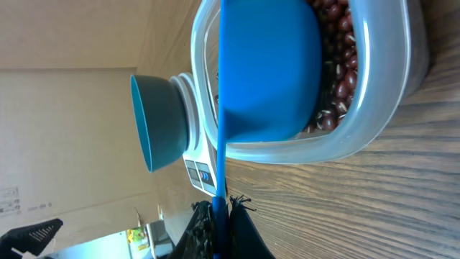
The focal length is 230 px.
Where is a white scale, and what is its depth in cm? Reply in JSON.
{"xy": [198, 155], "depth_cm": 40.0}
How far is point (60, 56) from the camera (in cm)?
89.0
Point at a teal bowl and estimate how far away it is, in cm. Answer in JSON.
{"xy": [160, 115], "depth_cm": 33.2}
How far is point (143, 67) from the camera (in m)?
0.955
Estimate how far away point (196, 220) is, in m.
0.072
